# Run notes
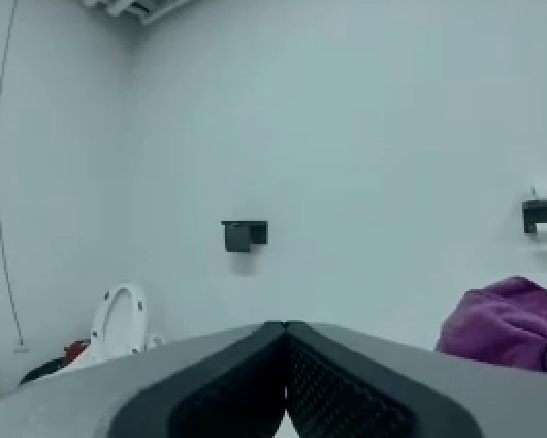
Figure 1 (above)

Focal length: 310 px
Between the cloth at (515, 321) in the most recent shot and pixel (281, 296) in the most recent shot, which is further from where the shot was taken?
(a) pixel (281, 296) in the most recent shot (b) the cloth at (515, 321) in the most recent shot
(a) pixel (281, 296) in the most recent shot
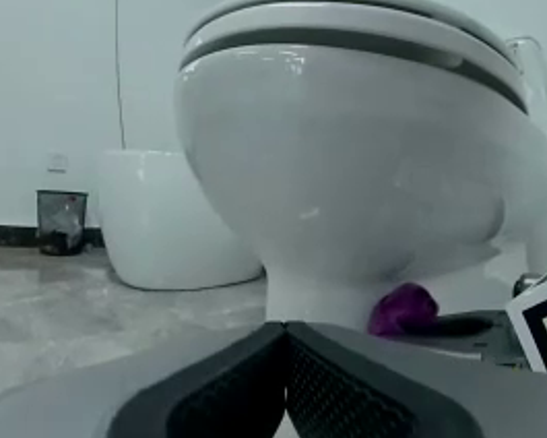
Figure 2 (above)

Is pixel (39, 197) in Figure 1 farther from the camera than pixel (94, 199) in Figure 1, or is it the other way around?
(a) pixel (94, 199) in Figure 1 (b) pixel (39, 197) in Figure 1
(a) pixel (94, 199) in Figure 1
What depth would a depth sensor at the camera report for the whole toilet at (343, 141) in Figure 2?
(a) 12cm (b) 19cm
(b) 19cm
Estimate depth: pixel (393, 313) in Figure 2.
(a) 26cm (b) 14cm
(a) 26cm
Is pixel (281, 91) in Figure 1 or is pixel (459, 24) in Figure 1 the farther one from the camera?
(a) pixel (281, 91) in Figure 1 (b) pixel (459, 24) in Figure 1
(a) pixel (281, 91) in Figure 1
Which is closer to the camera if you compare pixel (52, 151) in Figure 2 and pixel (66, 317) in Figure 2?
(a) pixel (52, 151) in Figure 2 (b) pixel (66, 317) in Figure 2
(b) pixel (66, 317) in Figure 2
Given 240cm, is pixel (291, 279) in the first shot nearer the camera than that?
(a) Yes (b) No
(a) Yes
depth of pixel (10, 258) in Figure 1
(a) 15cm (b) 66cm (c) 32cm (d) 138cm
(d) 138cm
